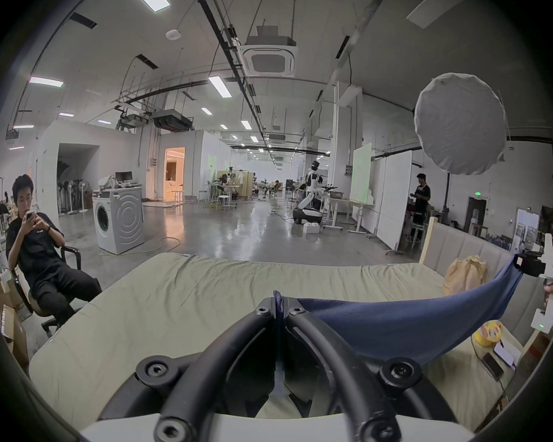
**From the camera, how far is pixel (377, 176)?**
343.7 centimeters

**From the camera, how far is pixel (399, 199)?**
252.1 centimeters

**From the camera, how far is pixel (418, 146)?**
583.0 centimeters

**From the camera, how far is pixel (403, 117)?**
543.1 centimeters

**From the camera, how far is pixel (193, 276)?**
79.3 centimeters

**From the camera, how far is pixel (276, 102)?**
619.7 centimeters

